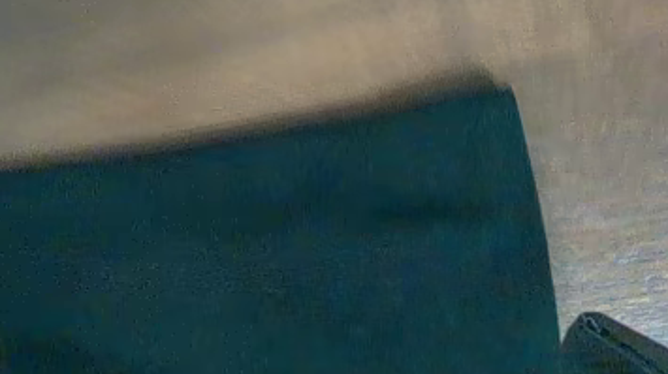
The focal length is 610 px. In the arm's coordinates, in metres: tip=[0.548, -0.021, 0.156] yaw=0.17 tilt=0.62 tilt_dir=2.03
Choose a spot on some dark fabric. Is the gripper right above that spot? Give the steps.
Dark fabric: at (264, 296)
Where the gripper would land: (356, 266)
Gap right in the image ≈ -0.039 m
Gap up in the image ≈ -0.013 m
Image right, in the arm's axes = (cos(yaw), sin(yaw)) = (cos(0.17), sin(0.17)) = (0.986, 0.169)
Image up, in the arm's axes = (-sin(yaw), cos(yaw)) = (-0.169, 0.986)
Move = gap right * image right + gap up * image up = -0.039 * (0.986, 0.169) + (-0.013) * (-0.169, 0.986) = (-0.036, -0.019) m
New position = tip + move = (0.548, -0.021) + (-0.036, -0.019) = (0.512, -0.040) m
Distance to move = sqrt((-0.036)^2 + (-0.019)^2) = 0.041 m
Lined up (within 0.02 m)? 0.041 >= 0.02, so no
